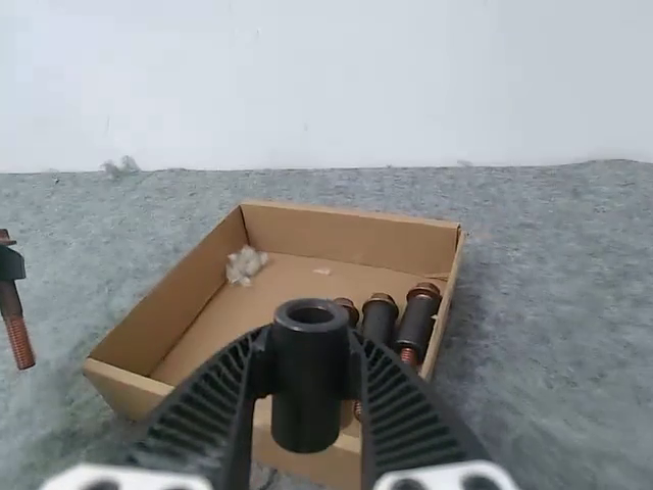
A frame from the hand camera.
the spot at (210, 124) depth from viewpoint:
48cm.
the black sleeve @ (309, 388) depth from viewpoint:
11cm.
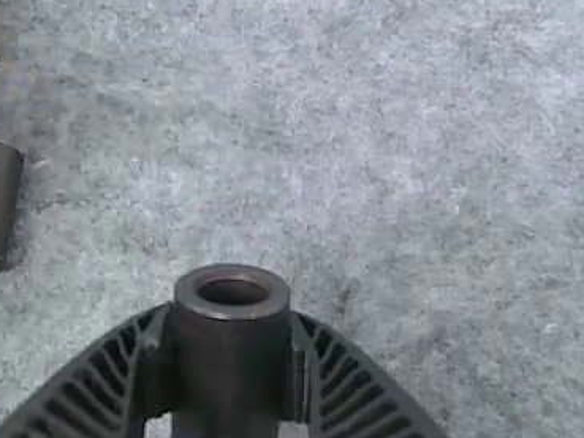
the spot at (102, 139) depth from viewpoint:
23cm.
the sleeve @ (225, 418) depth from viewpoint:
12cm.
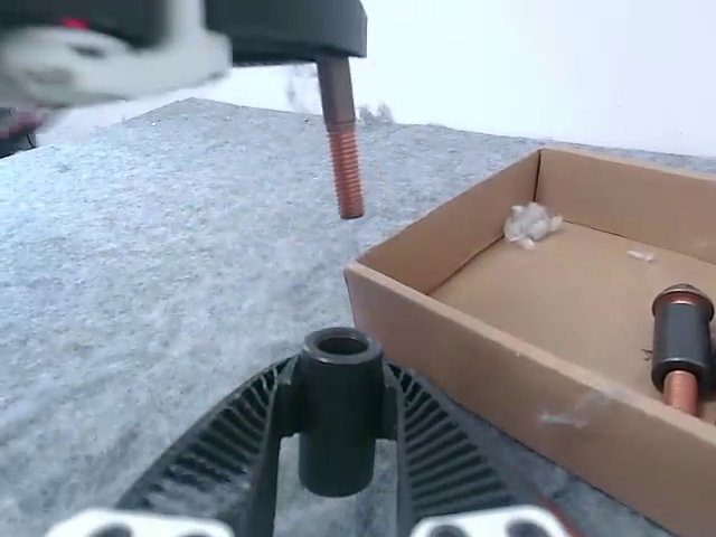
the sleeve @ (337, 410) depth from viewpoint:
12cm.
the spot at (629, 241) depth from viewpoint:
28cm.
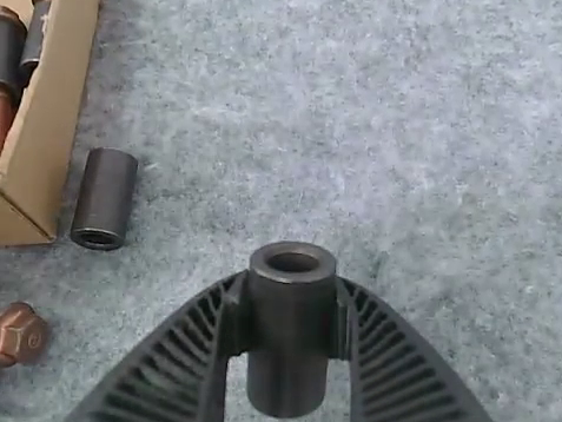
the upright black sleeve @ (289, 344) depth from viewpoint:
12cm.
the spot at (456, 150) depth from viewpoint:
24cm.
